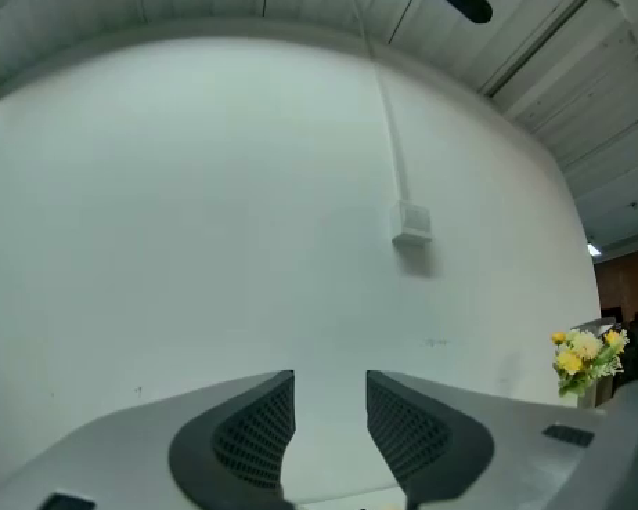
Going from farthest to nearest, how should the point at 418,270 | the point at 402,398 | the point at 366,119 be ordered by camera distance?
the point at 366,119
the point at 418,270
the point at 402,398

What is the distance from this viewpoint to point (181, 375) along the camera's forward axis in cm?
28.6

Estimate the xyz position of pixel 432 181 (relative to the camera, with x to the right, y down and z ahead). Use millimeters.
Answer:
(327, -220, 547)

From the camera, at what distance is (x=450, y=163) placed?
23.76 inches

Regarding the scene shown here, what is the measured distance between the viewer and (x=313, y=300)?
371mm

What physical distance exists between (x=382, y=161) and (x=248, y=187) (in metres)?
0.348

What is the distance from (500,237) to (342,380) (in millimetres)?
682

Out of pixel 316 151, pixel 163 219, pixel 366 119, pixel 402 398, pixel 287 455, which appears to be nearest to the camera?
pixel 402 398

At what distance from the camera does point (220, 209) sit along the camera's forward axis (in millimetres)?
390

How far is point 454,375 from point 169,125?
921 millimetres

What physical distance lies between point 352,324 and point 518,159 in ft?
4.416

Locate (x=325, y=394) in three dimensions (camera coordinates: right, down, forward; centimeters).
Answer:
(0.9, 24.4, 32.0)

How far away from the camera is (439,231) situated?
0.492m

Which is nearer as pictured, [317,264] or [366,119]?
[317,264]

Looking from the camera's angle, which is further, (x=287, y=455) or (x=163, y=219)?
(x=163, y=219)

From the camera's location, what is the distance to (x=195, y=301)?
12.98 inches

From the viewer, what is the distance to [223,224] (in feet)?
1.254

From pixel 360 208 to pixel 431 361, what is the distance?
0.373 meters

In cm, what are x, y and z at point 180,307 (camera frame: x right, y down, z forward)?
(-23.9, 8.6, 32.1)

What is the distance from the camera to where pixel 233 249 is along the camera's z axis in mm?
372

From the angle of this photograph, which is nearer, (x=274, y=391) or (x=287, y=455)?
(x=274, y=391)

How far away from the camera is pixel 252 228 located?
1.282ft

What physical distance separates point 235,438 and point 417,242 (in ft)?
1.527
